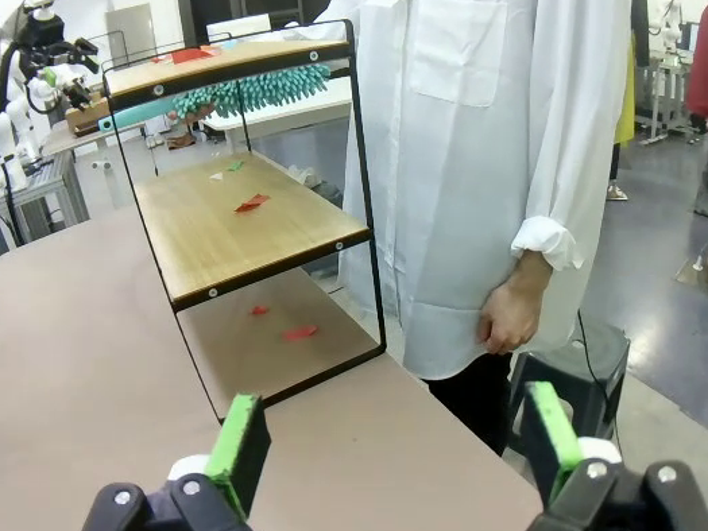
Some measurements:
Can you measure the point at (572, 384) to the point at (184, 10) in m? Roughly is fine. Just the number.
5.9
Does the point at (664, 256) or the point at (167, 30) sit farther from the camera?
point at (167, 30)
Give the depth of the point at (676, 135) relative to the camera. I need it in m. Roughly is fine. Just the number.
3.8
From this vantage point, how far off is the point at (572, 384) in m? Roughly is fine. Just the number.
1.1
What's the z-distance of the point at (239, 496) from the camera in m? Roughly is fine. Just the number.
0.1
Estimate the true distance between the point at (167, 30) and the point at (239, 496). I need it in m. Roughly is fine. Just the number.
6.3
